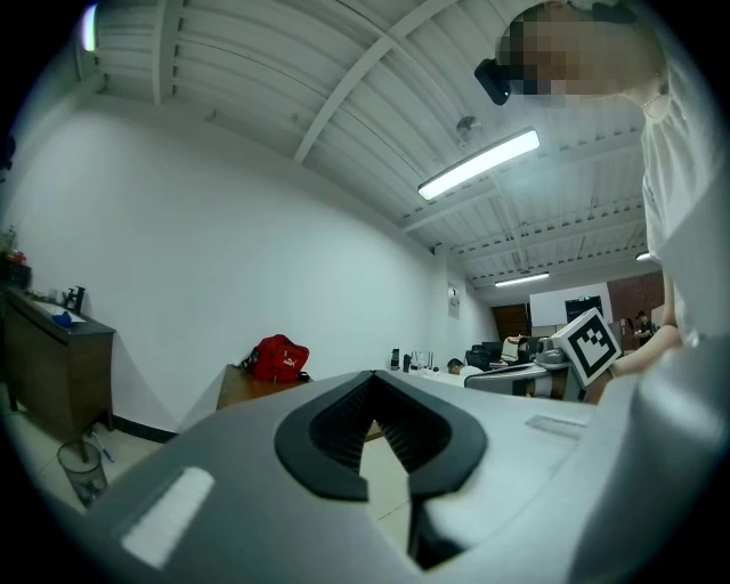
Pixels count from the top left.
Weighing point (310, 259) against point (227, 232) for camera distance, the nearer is point (227, 232).
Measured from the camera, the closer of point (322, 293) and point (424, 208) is point (322, 293).
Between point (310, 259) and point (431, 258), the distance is 2.2 meters.
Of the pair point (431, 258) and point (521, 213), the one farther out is point (431, 258).
